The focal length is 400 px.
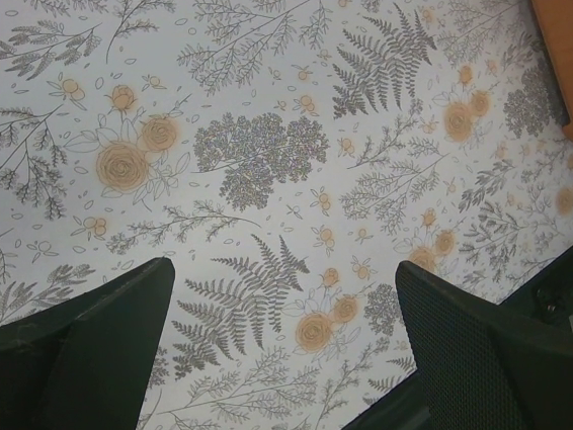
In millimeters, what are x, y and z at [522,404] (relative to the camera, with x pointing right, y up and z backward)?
(42, -33, -69)

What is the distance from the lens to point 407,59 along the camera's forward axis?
1.406 ft

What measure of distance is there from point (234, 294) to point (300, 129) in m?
0.169

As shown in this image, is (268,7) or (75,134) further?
(268,7)

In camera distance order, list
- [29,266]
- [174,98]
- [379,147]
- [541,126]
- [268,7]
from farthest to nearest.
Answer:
[541,126] > [379,147] > [268,7] > [174,98] > [29,266]

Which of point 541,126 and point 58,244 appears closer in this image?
point 58,244

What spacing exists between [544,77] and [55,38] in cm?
55.7

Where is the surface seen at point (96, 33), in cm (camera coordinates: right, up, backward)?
(-15.0, 14.3, -31.1)

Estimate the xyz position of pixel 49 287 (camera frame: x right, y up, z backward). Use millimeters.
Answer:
(-185, -57, -306)

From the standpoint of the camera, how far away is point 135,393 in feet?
0.377

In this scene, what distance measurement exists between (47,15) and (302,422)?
42.4 cm

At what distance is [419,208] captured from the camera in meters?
0.444

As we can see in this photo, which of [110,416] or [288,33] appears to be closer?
[110,416]

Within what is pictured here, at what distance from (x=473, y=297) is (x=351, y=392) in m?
0.362

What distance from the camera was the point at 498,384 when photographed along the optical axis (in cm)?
7.7

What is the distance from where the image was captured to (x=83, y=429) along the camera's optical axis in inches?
3.38

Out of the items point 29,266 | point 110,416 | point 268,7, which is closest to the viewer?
point 110,416

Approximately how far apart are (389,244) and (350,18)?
0.236 metres

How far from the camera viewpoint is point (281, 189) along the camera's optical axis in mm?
378

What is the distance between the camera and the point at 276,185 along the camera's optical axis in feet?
1.235

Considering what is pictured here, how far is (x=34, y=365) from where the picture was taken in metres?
0.069

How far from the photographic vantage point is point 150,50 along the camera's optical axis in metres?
0.327

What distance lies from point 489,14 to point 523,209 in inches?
9.64
